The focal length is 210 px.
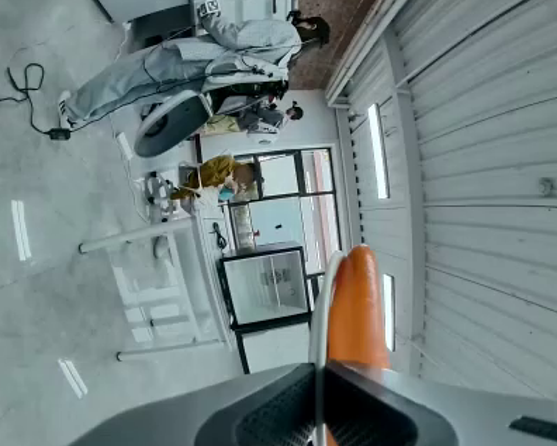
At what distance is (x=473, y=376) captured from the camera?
1.258 metres

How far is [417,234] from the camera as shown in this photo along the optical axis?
2090 millimetres

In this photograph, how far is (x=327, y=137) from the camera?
3.973 meters

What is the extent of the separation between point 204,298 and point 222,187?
131.9 cm

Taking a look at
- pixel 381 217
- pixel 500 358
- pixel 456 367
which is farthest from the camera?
pixel 381 217

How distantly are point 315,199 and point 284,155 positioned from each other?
105.8 centimetres

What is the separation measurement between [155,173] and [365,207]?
3.176 meters

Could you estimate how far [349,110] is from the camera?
12.270 feet

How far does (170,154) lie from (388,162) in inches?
112.51

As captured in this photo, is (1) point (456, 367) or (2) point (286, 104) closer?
(1) point (456, 367)

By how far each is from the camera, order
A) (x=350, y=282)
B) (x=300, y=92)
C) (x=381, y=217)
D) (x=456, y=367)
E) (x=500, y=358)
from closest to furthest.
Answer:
(x=350, y=282) → (x=500, y=358) → (x=456, y=367) → (x=381, y=217) → (x=300, y=92)

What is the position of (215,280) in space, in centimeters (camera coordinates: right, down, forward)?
(-33.1, 29.1, 107.4)

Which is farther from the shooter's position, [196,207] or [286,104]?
[286,104]

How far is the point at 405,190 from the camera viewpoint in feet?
6.948

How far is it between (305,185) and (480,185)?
308.7cm

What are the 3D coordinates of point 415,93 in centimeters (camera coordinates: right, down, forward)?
(146.0, -153.7, 196.7)

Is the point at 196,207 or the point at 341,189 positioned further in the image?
the point at 341,189

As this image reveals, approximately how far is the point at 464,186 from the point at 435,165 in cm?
43.9

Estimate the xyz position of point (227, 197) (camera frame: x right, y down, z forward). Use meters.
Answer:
(-0.532, -0.266, 2.236)

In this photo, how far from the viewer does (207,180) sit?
1981mm

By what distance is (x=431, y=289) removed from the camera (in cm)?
202.7

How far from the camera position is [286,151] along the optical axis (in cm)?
418.5

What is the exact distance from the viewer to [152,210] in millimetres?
1971
